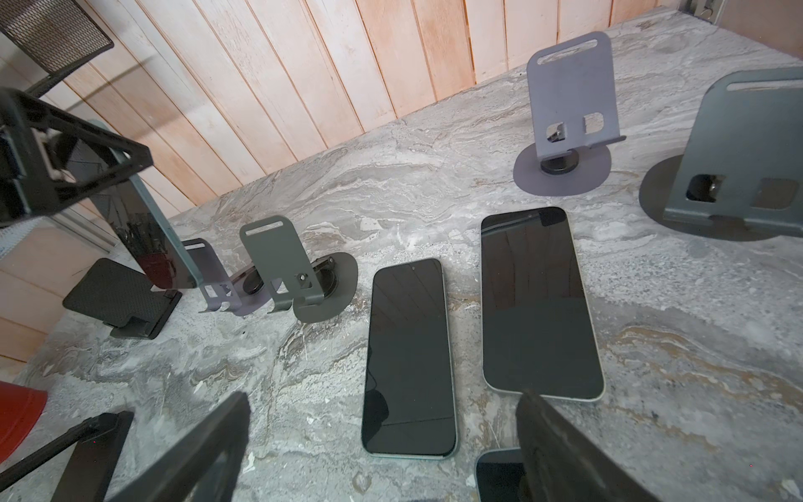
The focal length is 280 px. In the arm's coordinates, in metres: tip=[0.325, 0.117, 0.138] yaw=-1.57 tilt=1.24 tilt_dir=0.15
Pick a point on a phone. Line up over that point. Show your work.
Phone: pixel (408, 401)
Going straight down, the gripper lands at: (461, 459)
Error right in the image ~ -0.031 m
Error up in the image ~ 0.034 m
Image right, in the arm's axes = (cos(yaw), sin(yaw)) = (cos(-1.57), sin(-1.57)) = (0.001, -1.000)
Image up, in the arm's axes = (-sin(yaw), cos(yaw)) = (1.000, 0.001)
Move = error right * image right + error up * image up = -0.031 * (0.001, -1.000) + 0.034 * (1.000, 0.001) = (0.034, 0.031) m
New position = tip + move = (0.325, 0.117) + (0.034, 0.031) = (0.359, 0.148) m
Length of the move = sqrt(0.034**2 + 0.031**2) = 0.046 m
Lined up to begin with (within 0.02 m)? 0.046 >= 0.02, so no
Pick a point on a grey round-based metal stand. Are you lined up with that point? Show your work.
Grey round-based metal stand: pixel (338, 298)
Going straight down, the gripper lands at: (461, 459)
Error right in the image ~ -0.102 m
Error up in the image ~ 0.138 m
Image right, in the arm's axes = (cos(yaw), sin(yaw)) = (cos(-1.57), sin(-1.57)) = (0.001, -1.000)
Image up, in the arm's axes = (-sin(yaw), cos(yaw)) = (1.000, 0.001)
Move = error right * image right + error up * image up = -0.102 * (0.001, -1.000) + 0.138 * (1.000, 0.001) = (0.138, 0.102) m
New position = tip + move = (0.325, 0.117) + (0.138, 0.102) = (0.463, 0.219) m
Length of the move = sqrt(0.138**2 + 0.102**2) = 0.172 m
Lined up (within 0.02 m)? 0.172 >= 0.02, so no
